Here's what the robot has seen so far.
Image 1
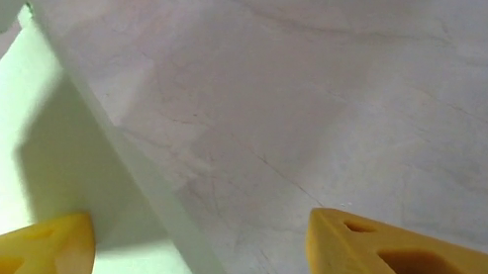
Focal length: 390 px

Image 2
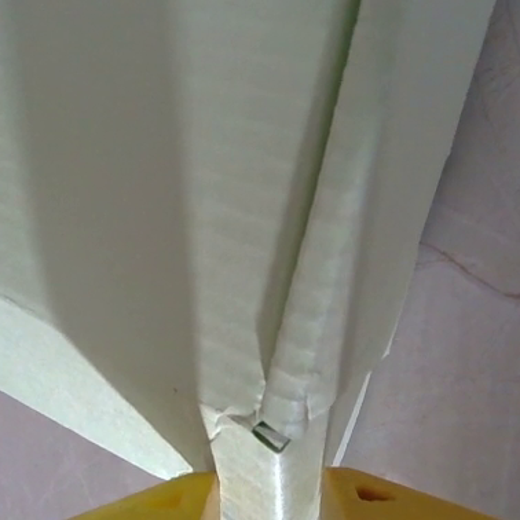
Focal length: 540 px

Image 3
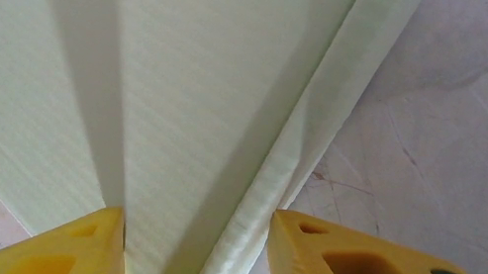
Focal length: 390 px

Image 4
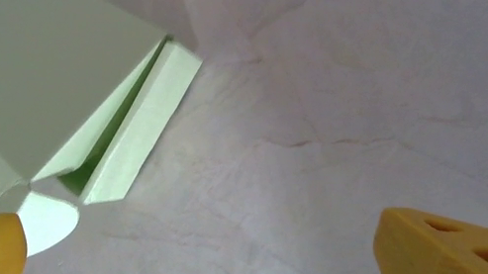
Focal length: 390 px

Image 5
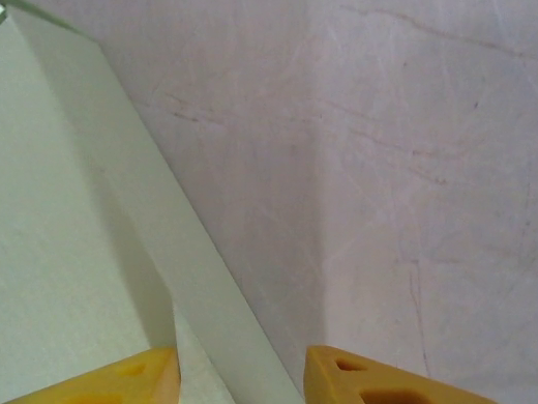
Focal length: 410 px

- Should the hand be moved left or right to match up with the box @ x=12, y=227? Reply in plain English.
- It's left for the box @ x=12, y=227.
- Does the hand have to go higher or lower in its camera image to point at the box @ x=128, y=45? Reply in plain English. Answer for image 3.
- Camera frame says up.
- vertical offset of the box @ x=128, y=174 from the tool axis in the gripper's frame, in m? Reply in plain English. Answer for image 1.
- Go 0.015 m up.
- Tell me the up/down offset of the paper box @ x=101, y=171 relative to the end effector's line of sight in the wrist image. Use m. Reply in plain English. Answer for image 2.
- 0.053 m up relative to the gripper axis.
